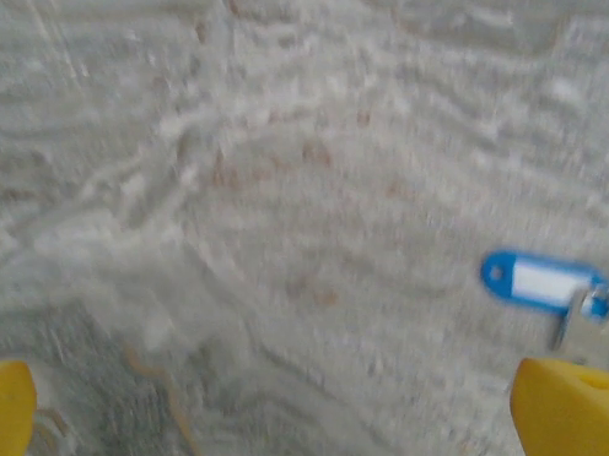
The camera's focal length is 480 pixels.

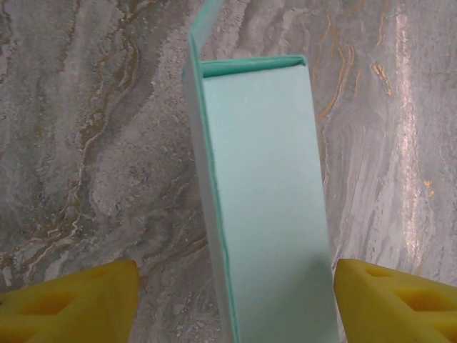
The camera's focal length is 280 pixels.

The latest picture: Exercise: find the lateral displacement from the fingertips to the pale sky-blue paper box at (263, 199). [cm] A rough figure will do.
right by 1 centimeter
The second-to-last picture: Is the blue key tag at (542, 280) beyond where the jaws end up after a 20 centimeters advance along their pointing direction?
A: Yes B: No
B
